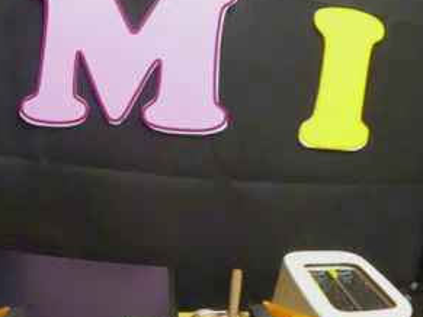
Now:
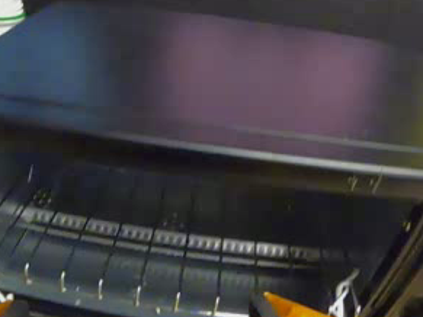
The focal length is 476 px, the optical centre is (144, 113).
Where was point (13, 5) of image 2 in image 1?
out of view
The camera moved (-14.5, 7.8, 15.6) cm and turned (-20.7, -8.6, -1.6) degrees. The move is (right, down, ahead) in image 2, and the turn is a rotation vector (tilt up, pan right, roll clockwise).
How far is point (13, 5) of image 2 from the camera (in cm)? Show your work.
Match in image 1: out of view, so can't triangulate
Estimated depth ~ 46.7 cm
